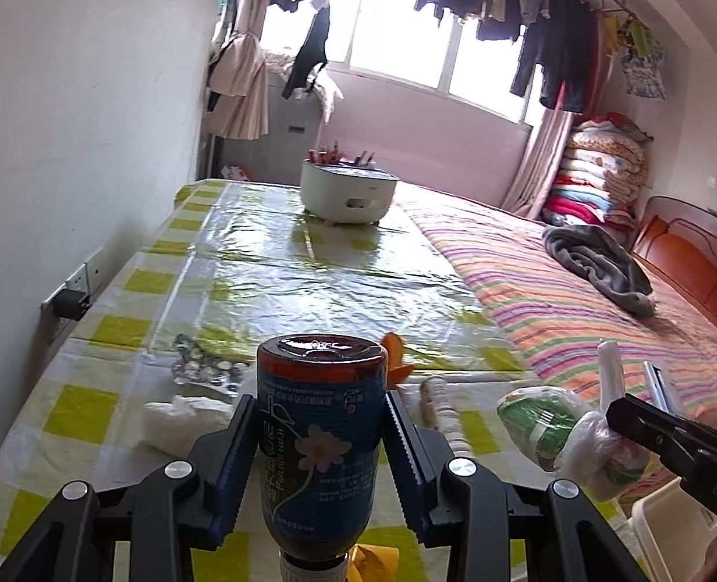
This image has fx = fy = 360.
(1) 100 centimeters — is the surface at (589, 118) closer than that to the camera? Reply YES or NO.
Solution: NO.
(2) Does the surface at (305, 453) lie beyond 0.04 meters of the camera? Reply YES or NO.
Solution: YES.
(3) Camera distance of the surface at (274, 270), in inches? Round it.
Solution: 20 inches.
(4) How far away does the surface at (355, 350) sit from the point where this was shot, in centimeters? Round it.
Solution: 11 centimeters.
